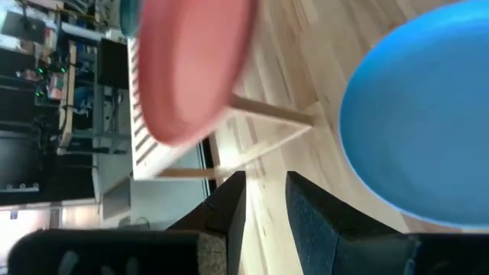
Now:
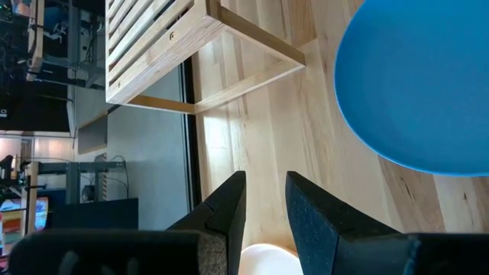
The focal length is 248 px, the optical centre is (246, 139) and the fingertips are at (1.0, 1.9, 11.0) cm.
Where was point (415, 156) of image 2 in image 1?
[429, 208]
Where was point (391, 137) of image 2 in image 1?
[406, 191]
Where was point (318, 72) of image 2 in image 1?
[326, 131]
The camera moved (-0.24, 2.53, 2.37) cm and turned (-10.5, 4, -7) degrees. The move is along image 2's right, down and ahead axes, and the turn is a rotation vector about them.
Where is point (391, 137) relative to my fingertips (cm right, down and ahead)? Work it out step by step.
In image 1: (406, 191)
Lens distortion: small
Without the rotation = (406, 191) rotated by (10.5, -4, 7) degrees = (374, 160)
Shift in y = 160 - 137 = 23 px
Pixels from centre = 160 - 139 = 21 px
Depth = (focal length · move down - pixels from centre · move ahead) / shift = (248 · 2.53 - 21 · 2.37) / 23 = (627.44 - 49.77) / 23 = 577.67 / 23 = 25.1 cm
Right of the camera = (x - centre x) · depth / focal length = (391 - 246) · 25.1 / 248 = 14.7 cm
Down from the camera = (y - centre y) · depth / focal length = (137 - 139) · 25.1 / 248 = -0.2 cm
Offset = (right, down, depth) - fingertips = (14.7, -0.2, 25.1) - (1.0, 1.9, 11.0) = (13.7, -2.1, 14.1) cm
Between the fingers? no
